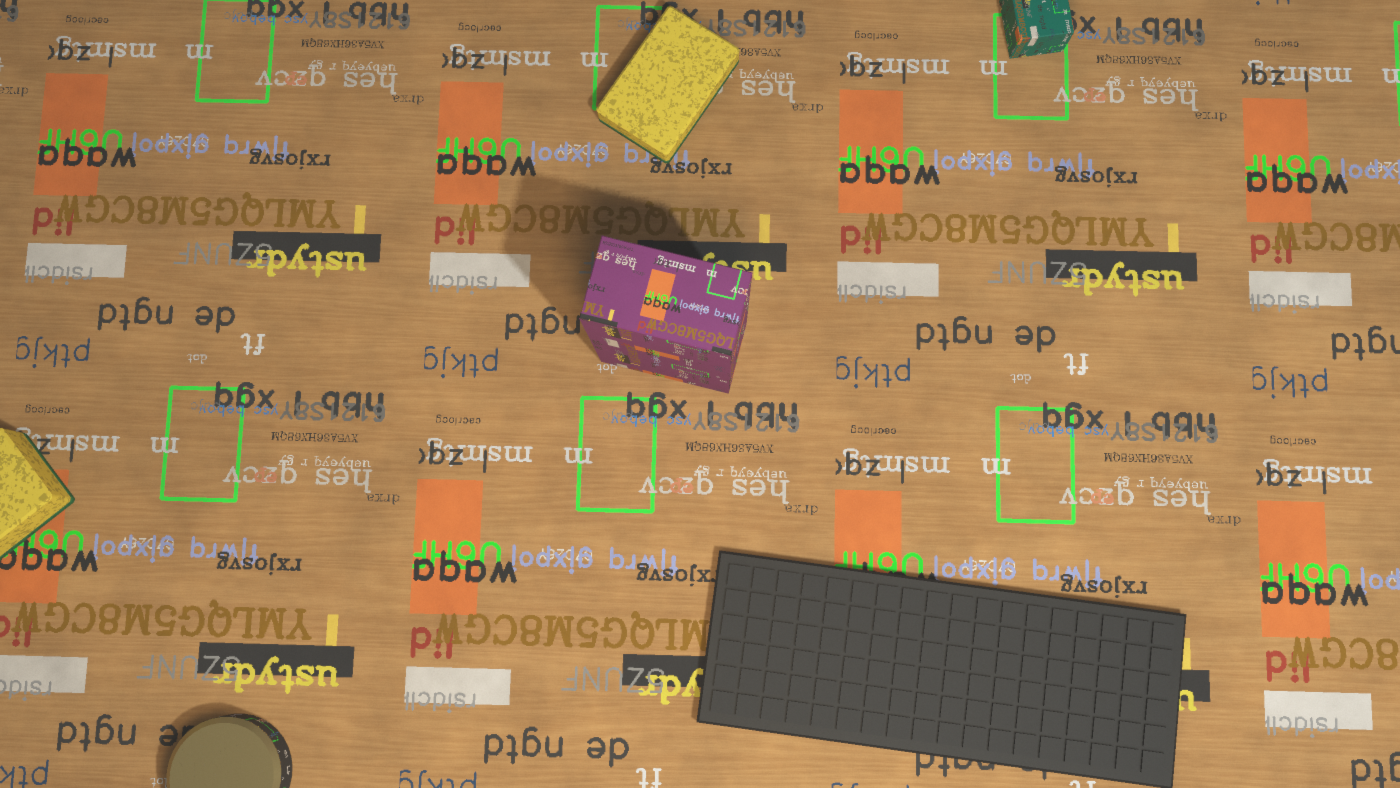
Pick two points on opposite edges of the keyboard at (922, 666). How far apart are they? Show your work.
Real span ≈ 35.7 cm
Edges: (708, 637), (1179, 701)
Span in pixels = √((1179 - 708)² + (701 - 637)²) = 475 px
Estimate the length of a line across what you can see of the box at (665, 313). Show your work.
Real span ≈ 10.9 cm
Edges: (585, 294), (743, 333)
Span in pixels = √((743 - 585)² + (333 - 294)²) = 163 px
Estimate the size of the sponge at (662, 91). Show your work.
Real span ≈ 11.1 cm
Edges: (629, 140), (706, 28)
Span in pixels = √((706 - 629)² + (140 - 28)²) = 136 px
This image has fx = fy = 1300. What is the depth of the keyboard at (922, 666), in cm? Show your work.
Depth = focal length · real span / span in pixels = 1300 · 35.7 / 475 = 97.7 cm
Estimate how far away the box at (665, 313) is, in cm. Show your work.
Depth = focal length · real span / span in pixels = 1300 · 10.9 / 163 = 86.9 cm
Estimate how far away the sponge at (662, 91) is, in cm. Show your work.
Depth = focal length · real span / span in pixels = 1300 · 11.1 / 136 = 106.1 cm
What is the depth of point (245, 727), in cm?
96.2
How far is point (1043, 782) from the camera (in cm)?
98.3
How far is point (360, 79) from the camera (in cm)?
107.3
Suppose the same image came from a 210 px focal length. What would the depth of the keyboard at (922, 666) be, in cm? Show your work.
Depth = focal length · real span / span in pixels = 210 · 35.7 / 475 = 15.8 cm
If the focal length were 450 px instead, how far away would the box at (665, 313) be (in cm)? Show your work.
Depth = focal length · real span / span in pixels = 450 · 10.9 / 163 = 30.1 cm
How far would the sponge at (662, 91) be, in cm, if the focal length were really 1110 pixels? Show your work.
Depth = focal length · real span / span in pixels = 1110 · 11.1 / 136 = 90.6 cm
